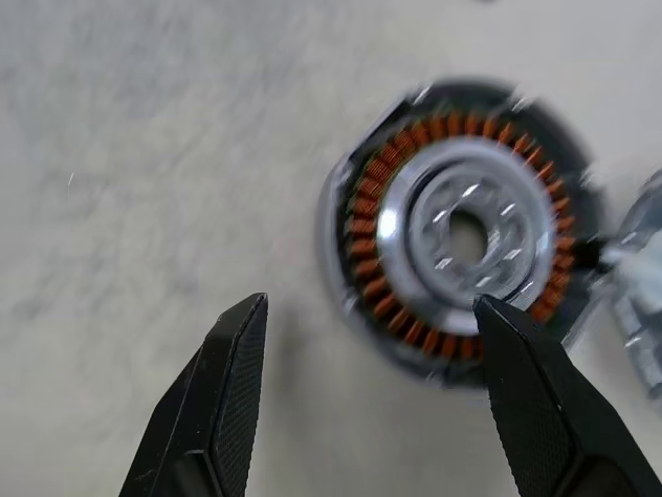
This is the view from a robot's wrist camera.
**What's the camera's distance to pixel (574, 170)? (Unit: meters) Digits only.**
0.134

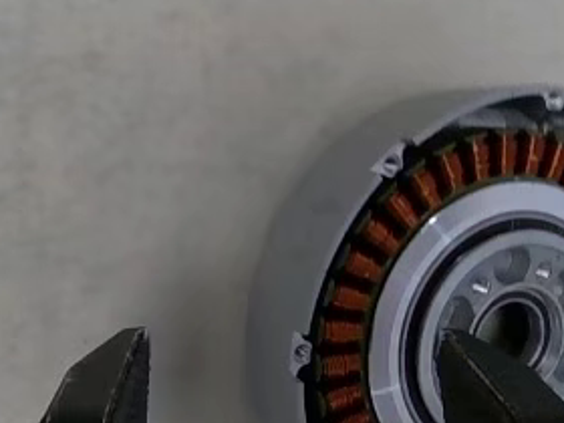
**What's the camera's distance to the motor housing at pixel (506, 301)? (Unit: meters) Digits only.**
0.141

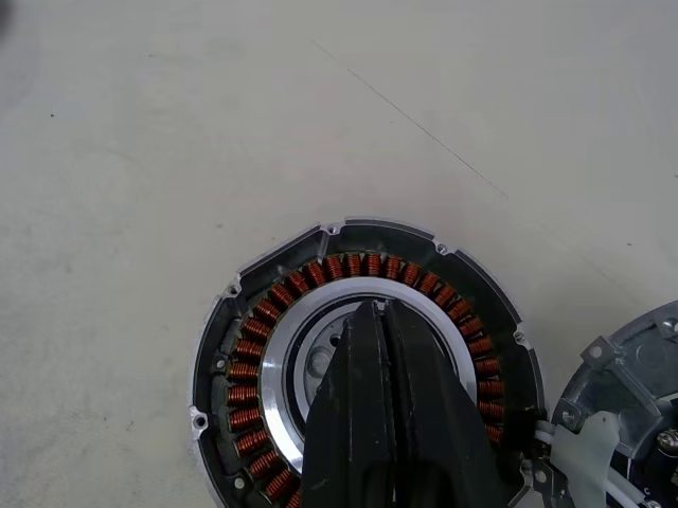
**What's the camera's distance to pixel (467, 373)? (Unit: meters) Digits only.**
0.103

